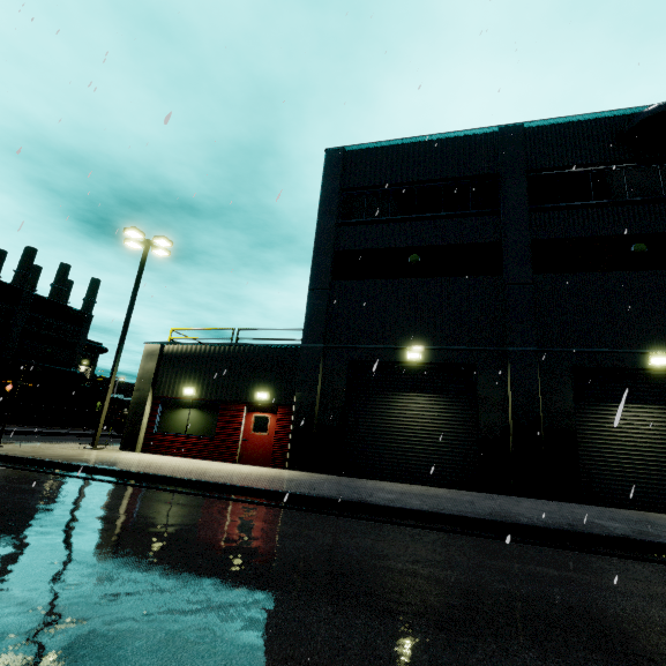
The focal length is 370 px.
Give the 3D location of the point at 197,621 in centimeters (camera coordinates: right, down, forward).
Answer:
(-112, 241, 316)

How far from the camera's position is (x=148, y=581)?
153 inches

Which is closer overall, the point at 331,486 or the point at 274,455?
the point at 331,486

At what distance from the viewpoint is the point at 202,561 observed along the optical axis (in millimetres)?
4568

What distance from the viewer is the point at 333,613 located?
346 cm

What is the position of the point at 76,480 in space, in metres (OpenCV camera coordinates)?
(-6.43, 3.72, 9.61)

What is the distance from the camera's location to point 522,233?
46.3 ft

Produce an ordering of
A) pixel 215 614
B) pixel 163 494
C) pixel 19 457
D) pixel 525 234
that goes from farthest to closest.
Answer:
pixel 525 234 → pixel 19 457 → pixel 163 494 → pixel 215 614

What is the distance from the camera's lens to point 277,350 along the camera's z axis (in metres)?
16.0

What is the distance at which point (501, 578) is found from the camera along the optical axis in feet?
15.5

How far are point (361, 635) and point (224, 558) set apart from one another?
232 cm

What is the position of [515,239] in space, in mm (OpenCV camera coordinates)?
(7148, -3659, 14118)

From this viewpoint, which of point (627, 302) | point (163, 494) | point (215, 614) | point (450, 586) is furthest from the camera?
point (627, 302)

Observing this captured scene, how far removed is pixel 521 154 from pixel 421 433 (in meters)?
12.2

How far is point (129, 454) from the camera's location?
1532cm

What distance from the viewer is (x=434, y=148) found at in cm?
1666

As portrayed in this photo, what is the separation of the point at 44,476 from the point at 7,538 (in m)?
6.14

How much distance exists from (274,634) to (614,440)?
1312 centimetres

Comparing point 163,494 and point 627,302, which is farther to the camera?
point 627,302

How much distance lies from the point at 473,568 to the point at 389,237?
13.2 m

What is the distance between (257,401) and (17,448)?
8.51m

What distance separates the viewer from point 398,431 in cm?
1389

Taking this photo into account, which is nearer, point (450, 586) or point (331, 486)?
point (450, 586)
